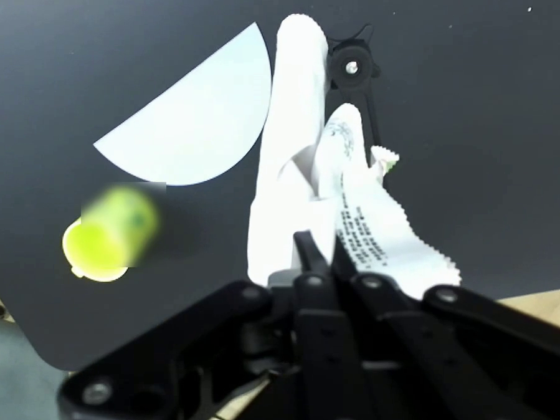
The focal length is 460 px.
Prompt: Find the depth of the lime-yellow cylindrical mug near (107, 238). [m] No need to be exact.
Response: 0.57

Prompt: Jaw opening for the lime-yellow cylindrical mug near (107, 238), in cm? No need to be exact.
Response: 8

